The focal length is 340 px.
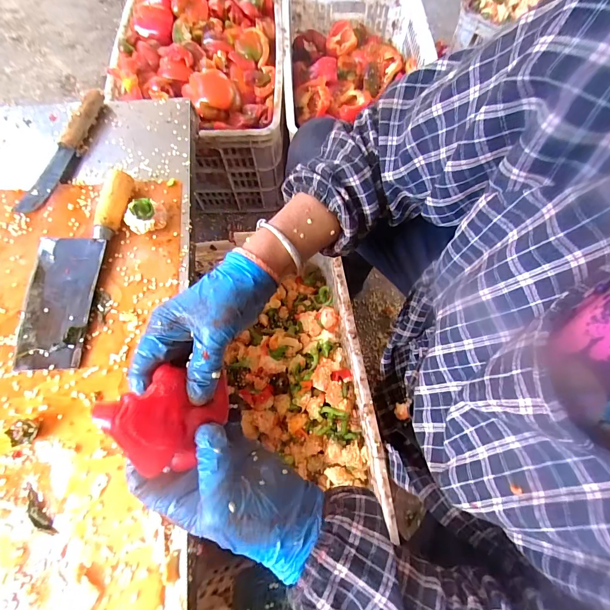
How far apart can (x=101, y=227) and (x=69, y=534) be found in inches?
13.71

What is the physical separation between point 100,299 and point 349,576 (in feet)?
1.36

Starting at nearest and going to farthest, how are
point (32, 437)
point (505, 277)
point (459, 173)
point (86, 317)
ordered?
point (505, 277), point (459, 173), point (32, 437), point (86, 317)

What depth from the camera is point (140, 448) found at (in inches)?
9.75

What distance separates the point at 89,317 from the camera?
17.79 inches

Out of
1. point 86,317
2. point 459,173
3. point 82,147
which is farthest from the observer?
point 82,147

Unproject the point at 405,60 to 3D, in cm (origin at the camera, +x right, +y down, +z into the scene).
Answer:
(28.5, -69.0, 89.1)

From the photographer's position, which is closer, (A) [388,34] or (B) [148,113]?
(B) [148,113]

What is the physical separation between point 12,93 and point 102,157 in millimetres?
977

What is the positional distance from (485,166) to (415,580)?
312mm

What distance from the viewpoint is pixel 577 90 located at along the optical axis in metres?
0.14

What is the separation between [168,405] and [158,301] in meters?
0.23

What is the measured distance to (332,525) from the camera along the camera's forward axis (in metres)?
0.26

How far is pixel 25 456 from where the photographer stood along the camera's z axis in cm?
40.5

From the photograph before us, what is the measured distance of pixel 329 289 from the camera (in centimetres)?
66.9

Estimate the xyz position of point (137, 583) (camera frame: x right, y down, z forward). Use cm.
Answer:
(-16.2, 27.2, 36.4)

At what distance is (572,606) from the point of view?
0.698 feet

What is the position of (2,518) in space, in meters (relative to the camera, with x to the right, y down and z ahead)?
(-0.306, 0.216, 0.387)

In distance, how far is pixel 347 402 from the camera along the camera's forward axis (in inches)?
21.76

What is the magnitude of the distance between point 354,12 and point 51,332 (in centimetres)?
114.7

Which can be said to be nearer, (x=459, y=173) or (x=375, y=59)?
(x=459, y=173)

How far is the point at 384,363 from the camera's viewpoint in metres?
0.53

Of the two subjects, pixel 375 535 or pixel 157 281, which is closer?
pixel 375 535
